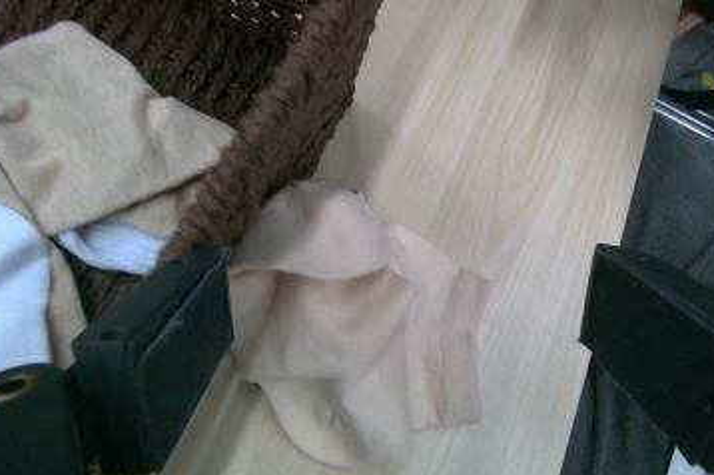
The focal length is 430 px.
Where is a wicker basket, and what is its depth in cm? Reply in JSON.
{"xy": [282, 120], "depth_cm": 10.3}
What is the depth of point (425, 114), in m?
0.247
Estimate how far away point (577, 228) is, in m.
0.247
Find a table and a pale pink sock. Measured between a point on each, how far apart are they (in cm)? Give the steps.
Table: at (499, 150), depth ≈ 25.1 cm
Pale pink sock: at (352, 330), depth ≈ 16.4 cm
Difference in the image plane ≈ 11.9 cm
Depth difference = 25.1 − 16.4 = 8.7 cm
Straight-line distance = √(difference in the image plane² + depth difference²) = √(11.9² + 8.7²) = 14.7 cm
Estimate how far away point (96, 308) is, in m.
0.179
